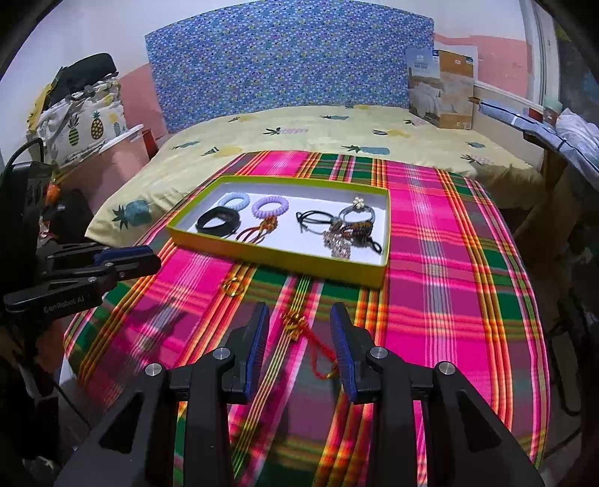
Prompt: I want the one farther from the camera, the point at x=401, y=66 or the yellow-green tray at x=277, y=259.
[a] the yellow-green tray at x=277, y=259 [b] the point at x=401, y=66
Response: b

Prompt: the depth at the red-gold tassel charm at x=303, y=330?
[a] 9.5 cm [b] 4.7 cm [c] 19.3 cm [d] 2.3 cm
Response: c

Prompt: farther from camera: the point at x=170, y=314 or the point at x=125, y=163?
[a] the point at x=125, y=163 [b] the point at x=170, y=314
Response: a

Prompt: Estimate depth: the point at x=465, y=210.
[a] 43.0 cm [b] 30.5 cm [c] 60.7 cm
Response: b

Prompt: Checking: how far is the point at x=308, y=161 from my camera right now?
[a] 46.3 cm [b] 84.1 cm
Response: a

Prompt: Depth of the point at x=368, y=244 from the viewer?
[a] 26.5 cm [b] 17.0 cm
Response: a

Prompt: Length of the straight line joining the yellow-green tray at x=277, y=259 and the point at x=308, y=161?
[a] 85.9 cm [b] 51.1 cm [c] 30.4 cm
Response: c

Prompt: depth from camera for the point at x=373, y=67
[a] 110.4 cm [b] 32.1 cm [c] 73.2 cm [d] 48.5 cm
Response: a

